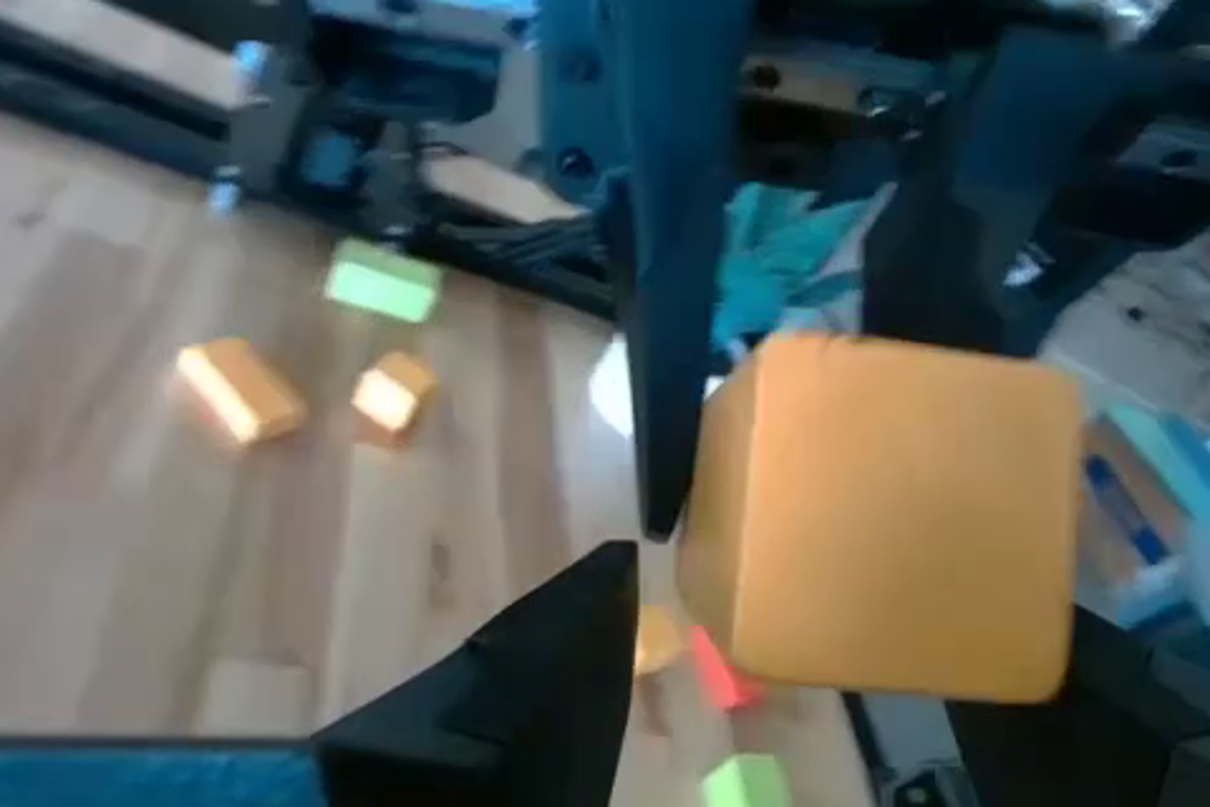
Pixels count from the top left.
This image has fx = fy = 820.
how wide would u say the orange block at 245,392 is
[1] 4cm [2] 8cm [3] 36cm [4] 17cm
[1]
how long is the orange block at 245,392 actually, not in the image
[1] 17cm [2] 10cm [3] 6cm [4] 28cm
[3]
Where along the depth axis is the orange block at 245,392, counting from the camera?
[1] 43cm [2] 22cm [3] 84cm [4] 164cm
[1]
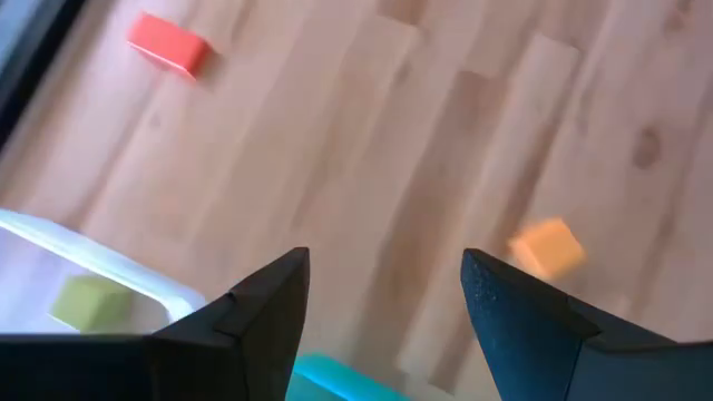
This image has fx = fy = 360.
how wide would u say the red block at 159,39 is
[1] 3cm [2] 7cm [3] 2cm [4] 5cm
[1]
how long is the red block at 159,39 actually, not in the image
[1] 4cm [2] 7cm [3] 10cm
[2]
Where along the depth axis is the red block at 159,39, counting from the camera?
[1] 57cm [2] 112cm [3] 29cm
[3]
